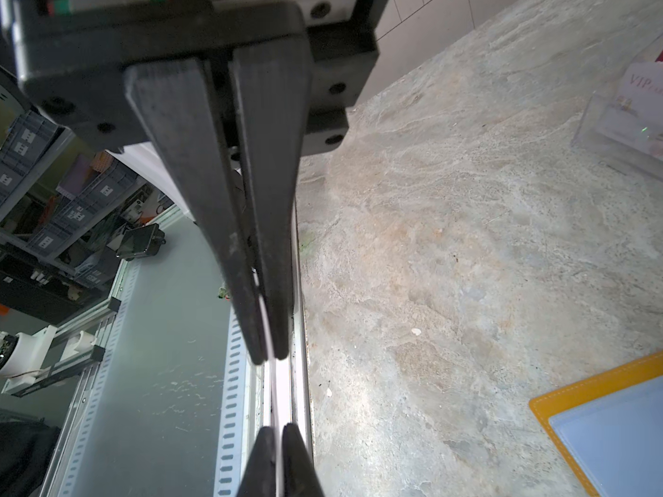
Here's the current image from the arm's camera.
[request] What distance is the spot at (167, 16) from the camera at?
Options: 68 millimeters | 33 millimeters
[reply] 68 millimeters
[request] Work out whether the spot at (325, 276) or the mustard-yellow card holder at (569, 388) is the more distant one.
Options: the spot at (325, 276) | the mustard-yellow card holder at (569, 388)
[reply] the spot at (325, 276)
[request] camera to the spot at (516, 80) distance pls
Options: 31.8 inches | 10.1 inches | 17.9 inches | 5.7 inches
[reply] 17.9 inches
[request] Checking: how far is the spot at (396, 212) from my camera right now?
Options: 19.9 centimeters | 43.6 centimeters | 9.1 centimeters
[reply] 43.6 centimeters
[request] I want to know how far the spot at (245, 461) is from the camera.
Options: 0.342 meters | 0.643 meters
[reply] 0.342 meters
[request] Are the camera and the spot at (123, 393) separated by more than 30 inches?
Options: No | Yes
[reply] No
